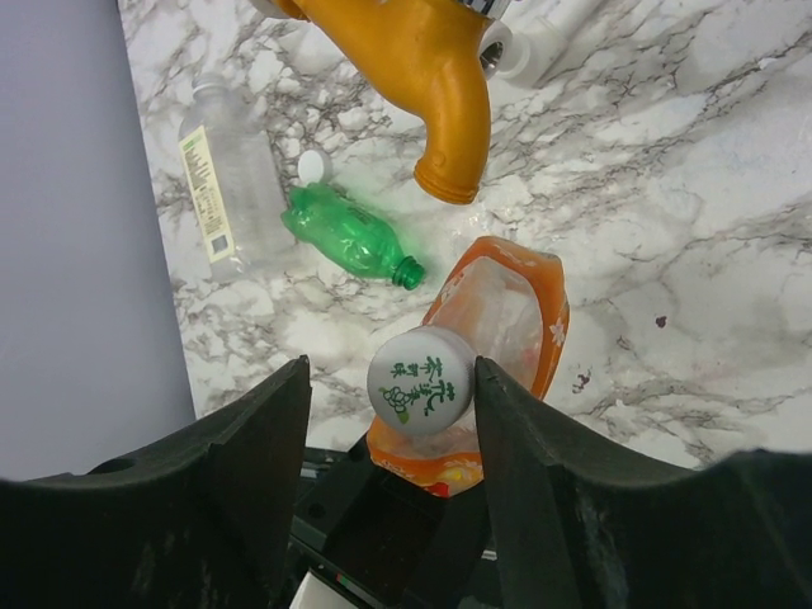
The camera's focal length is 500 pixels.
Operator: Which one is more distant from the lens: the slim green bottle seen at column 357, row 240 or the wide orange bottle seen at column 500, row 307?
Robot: The slim green bottle.
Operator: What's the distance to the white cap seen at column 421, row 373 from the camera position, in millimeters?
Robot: Close to 135 millimeters.
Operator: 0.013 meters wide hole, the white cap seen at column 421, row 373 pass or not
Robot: no
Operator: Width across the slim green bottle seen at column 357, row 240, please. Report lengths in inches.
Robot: It measures about 2.3 inches.
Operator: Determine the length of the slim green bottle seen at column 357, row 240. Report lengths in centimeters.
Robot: I'd say 15.7 centimeters.
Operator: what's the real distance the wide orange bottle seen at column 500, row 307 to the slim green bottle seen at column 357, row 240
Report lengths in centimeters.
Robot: Looks like 30.4 centimeters.
